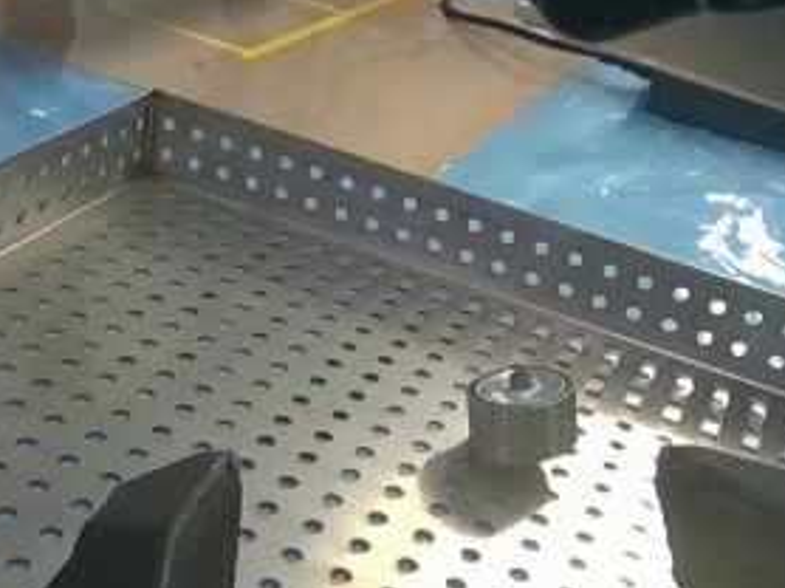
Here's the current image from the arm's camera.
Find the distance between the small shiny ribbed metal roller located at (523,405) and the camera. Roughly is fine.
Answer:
35 cm.
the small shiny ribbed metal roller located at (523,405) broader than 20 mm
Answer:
Yes.
